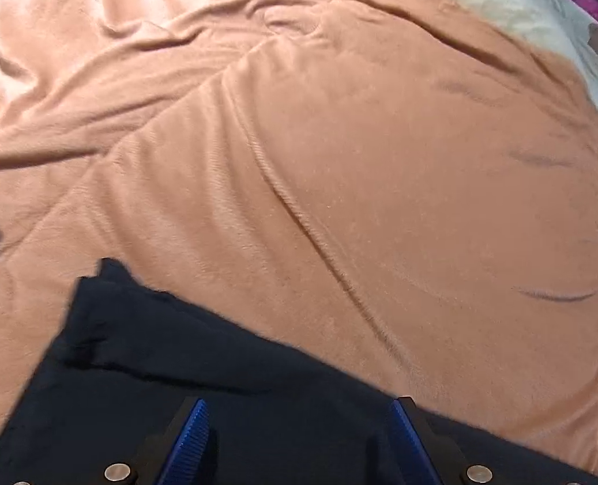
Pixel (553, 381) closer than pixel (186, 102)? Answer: Yes
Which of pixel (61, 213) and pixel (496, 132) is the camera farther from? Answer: Pixel (496, 132)
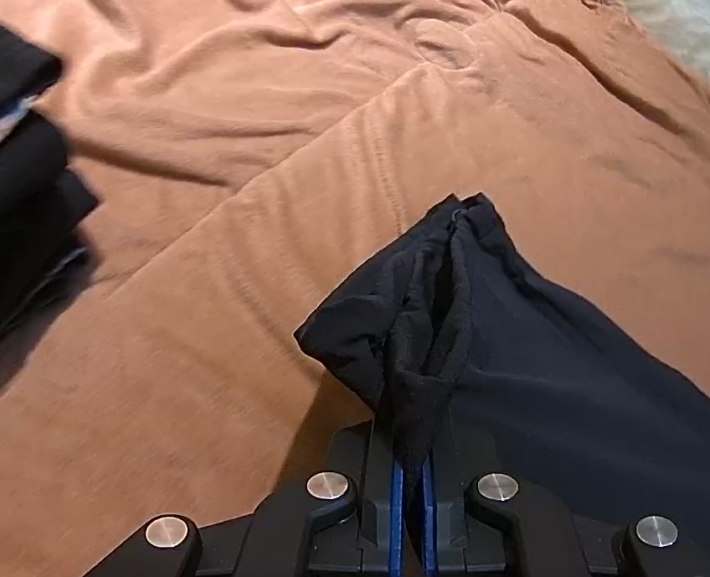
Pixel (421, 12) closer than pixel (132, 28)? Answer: No
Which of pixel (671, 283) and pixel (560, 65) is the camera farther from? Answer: Pixel (560, 65)
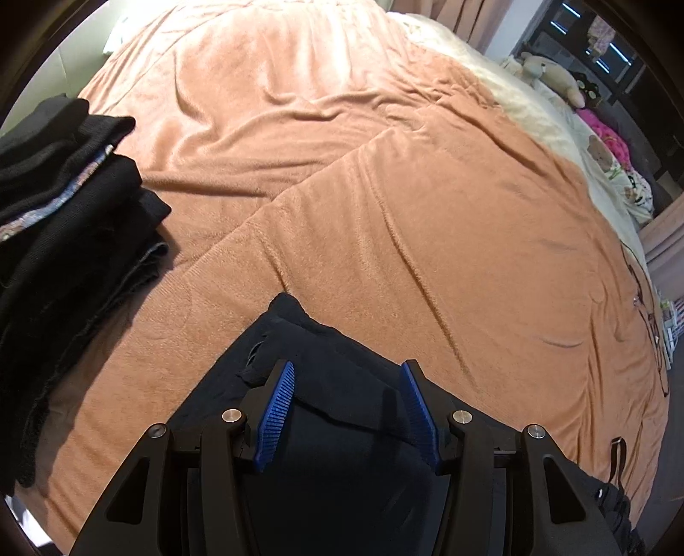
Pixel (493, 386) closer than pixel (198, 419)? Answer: No
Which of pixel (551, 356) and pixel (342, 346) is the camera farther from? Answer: Pixel (551, 356)
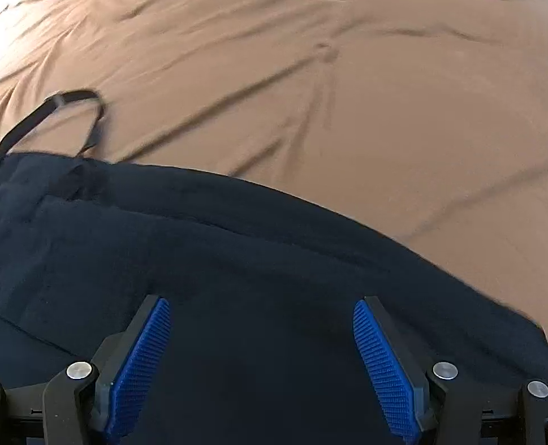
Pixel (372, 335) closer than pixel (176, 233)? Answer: Yes
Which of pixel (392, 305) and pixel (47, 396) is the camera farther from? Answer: Pixel (392, 305)
